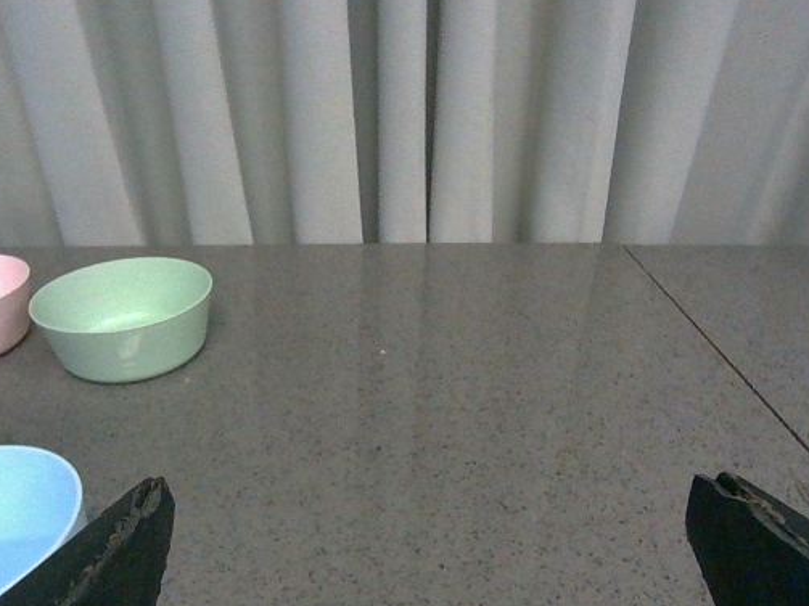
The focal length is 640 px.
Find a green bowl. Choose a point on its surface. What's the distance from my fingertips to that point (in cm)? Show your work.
Where the fingertips would meet: pixel (411, 490), depth ≈ 10.0 cm
Green bowl: pixel (147, 331), depth ≈ 38.6 cm
Ahead = object depth - fingertip depth = 38.6 - 10.0 = 28.6 cm
Right of the fingertips ≈ -13.7 cm
Down from the fingertips ≈ -3.1 cm
Straight-line distance = √(ahead² + right² + down²) = √(28.6² + (-13.7)² + (-3.1)²) = 31.9 cm
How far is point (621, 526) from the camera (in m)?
0.300
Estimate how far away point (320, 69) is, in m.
0.545
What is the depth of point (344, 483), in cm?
32.8
